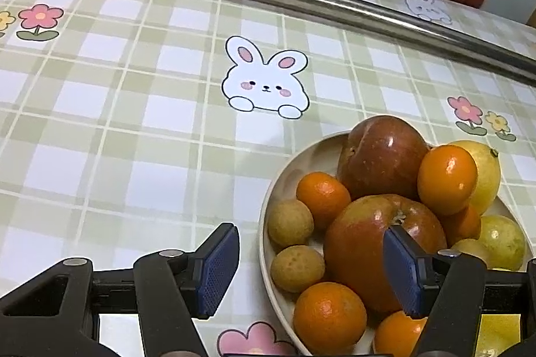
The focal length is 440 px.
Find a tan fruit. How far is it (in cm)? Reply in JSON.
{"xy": [289, 224], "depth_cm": 22.5}
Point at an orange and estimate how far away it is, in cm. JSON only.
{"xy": [328, 321], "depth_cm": 19.1}
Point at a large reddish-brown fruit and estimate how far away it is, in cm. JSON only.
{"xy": [354, 236], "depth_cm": 20.8}
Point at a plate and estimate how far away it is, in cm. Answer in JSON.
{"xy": [318, 158], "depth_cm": 27.8}
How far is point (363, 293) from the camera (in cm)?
20.7
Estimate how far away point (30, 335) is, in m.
0.058
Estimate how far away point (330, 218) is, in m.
0.238
